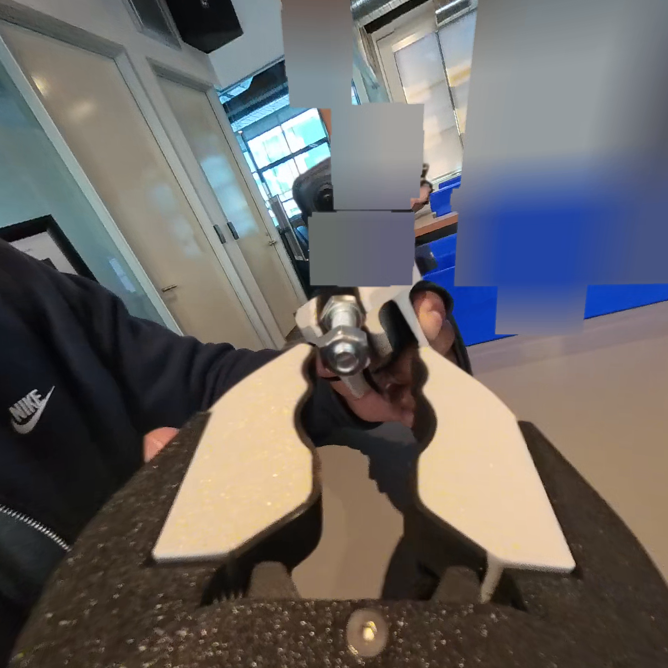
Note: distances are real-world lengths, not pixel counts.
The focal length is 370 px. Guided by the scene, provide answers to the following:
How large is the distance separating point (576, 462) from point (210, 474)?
247mm

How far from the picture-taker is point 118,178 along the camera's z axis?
2598mm

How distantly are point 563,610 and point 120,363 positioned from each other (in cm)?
42.3

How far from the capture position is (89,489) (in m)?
0.309

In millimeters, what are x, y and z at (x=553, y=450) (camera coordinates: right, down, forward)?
(51, 28, 79)

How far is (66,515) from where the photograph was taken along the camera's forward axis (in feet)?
0.934

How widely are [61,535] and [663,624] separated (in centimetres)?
35.4

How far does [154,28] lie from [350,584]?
4244 mm

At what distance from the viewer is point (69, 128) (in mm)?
2377

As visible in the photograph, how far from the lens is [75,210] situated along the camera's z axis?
2332 mm

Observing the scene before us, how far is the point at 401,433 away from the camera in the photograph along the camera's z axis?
13.20 inches

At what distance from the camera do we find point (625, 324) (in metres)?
0.352

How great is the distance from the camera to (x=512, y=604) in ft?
0.175

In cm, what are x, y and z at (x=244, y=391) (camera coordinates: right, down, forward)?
(-2.4, 1.7, 10.2)

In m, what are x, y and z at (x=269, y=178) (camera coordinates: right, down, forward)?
(-0.790, -1.915, 5.082)

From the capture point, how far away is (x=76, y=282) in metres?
0.403

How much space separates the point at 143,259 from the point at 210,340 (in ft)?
2.219
